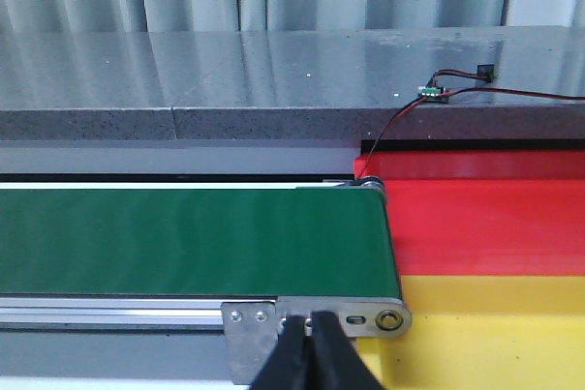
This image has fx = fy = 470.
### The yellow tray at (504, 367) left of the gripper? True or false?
false

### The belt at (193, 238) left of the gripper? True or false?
true

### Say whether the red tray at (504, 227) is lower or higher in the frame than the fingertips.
higher

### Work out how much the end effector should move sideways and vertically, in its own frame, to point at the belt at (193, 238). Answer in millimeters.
87 mm left / 65 mm down

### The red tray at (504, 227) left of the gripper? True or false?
false

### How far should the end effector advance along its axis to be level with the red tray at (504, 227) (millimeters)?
335 mm

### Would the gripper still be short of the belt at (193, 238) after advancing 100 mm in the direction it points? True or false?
true

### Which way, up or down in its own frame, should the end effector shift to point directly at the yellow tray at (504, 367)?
down

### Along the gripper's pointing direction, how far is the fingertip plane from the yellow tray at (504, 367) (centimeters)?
16.2 cm

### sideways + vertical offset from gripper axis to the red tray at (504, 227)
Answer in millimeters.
192 mm right / 99 mm down

